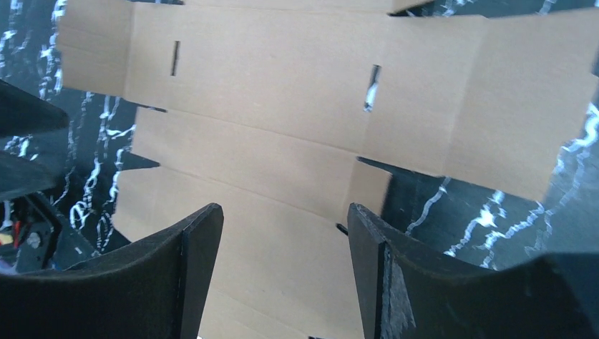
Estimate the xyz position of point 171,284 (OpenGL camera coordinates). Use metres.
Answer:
(-0.037, -0.033, -0.089)

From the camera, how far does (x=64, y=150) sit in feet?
1.140

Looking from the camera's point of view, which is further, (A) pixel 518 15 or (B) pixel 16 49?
(B) pixel 16 49

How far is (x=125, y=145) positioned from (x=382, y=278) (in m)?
0.295

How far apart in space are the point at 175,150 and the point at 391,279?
240 mm

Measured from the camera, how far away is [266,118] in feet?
0.777

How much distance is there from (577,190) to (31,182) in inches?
11.11

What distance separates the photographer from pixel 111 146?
0.313 m

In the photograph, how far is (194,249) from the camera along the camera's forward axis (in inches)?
4.32

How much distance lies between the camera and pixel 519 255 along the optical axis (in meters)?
0.175

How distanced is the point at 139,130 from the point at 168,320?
0.249 m

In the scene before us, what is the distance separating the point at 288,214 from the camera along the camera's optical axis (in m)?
0.233

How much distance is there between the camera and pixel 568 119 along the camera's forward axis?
0.163m

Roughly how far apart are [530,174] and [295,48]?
6.61 inches

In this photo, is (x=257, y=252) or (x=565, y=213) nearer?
(x=565, y=213)

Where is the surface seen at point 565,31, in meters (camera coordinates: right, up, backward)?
(0.139, 0.072, -0.162)

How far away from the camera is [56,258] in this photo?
36.9 centimetres

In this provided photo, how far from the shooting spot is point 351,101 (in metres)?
0.209

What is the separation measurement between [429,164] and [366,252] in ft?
0.342

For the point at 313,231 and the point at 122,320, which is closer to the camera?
the point at 122,320

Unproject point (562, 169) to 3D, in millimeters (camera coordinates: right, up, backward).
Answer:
(141, 0, -165)

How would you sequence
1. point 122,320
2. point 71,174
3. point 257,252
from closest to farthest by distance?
1. point 122,320
2. point 257,252
3. point 71,174

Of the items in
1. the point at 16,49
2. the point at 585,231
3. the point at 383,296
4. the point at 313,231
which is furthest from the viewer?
the point at 16,49
